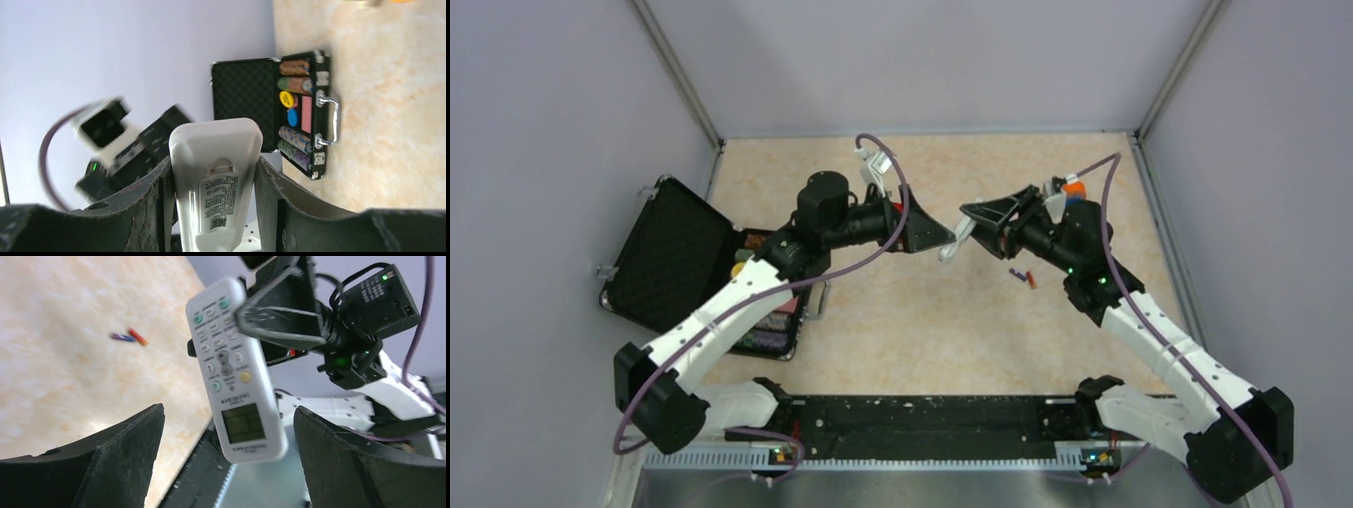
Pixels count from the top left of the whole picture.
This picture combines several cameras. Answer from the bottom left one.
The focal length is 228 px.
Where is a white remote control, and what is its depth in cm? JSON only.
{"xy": [237, 366], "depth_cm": 15.8}
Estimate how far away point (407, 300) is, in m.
0.206
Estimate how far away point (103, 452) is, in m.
0.079
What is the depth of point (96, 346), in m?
0.394
